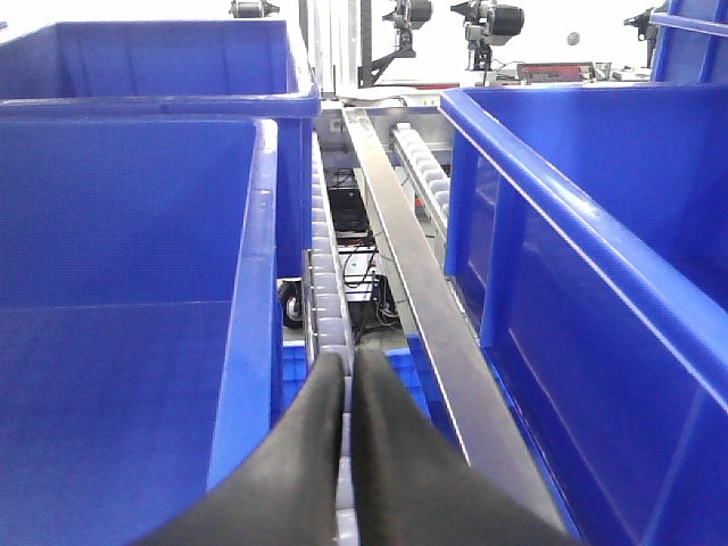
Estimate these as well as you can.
nearer the camera, the spot at pixel column 27, row 192 or the spot at pixel column 597, row 515 ... the spot at pixel column 597, row 515
the spot at pixel column 705, row 211 camera depth ... 52.7 cm
camera depth of the spot at pixel column 387, row 247 ... 51.0 cm
the spot at pixel column 491, row 170 z-depth ... 38.7 cm
camera depth of the spot at pixel column 668, row 124 ... 48.1 cm
the spot at pixel column 575, row 138 camera range ... 47.4 cm
the spot at pixel column 668, row 124 → the spot at pixel column 491, row 170 length ... 20.3 cm
